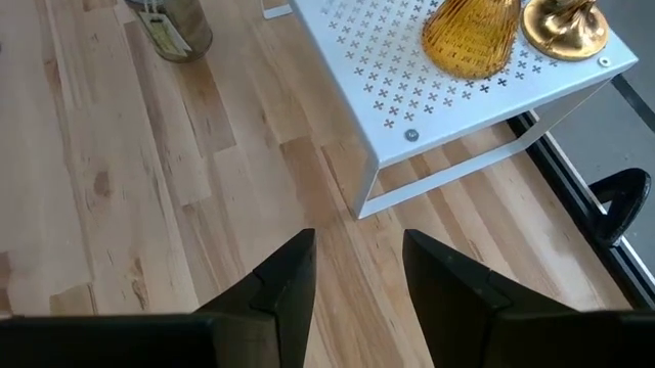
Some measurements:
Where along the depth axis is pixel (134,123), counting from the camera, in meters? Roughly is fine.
0.39 meters from the camera.
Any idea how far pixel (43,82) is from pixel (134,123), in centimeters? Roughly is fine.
Just about 13 centimeters.
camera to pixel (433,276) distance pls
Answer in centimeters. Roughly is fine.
Roughly 8 centimeters from the viewpoint.
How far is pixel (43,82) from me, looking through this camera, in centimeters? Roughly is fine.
Depth: 41 centimeters.
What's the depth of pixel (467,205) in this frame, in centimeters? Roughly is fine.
It's about 38 centimeters away.
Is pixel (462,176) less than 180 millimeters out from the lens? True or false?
false
